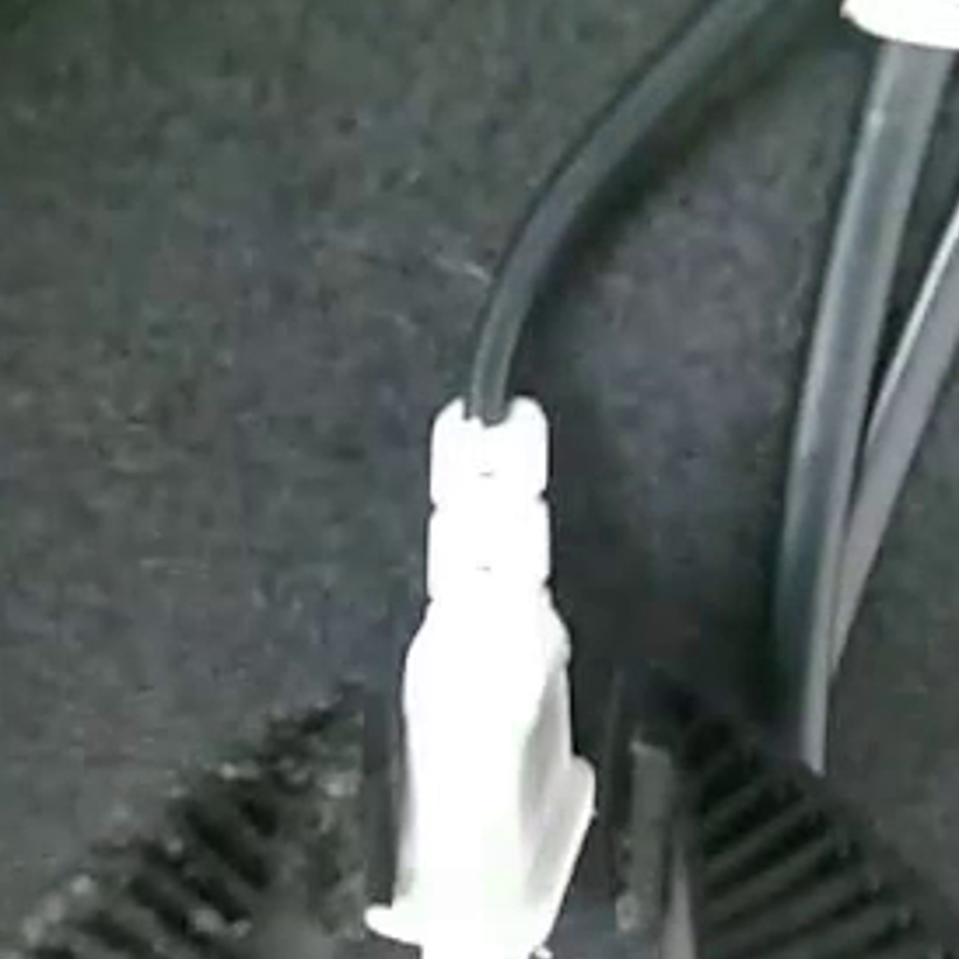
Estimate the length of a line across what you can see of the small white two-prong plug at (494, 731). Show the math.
Actual span ~ 1.4 cm
Endpoints: (403, 719), (573, 742)
Apparent span = sqrt((573 - 403)**2 + (742 - 719)**2) = 172 px
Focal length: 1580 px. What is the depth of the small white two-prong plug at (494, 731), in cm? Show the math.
Depth = focal length * actual span / apparent span = 1580 * 1.4 / 172 = 12.9 cm
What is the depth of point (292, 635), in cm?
13.0
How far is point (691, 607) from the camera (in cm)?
12.7
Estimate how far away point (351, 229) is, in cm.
11.3
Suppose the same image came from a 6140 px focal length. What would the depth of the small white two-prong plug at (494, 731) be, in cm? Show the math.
Depth = focal length * actual span / apparent span = 6140 * 1.4 / 172 = 50.0 cm
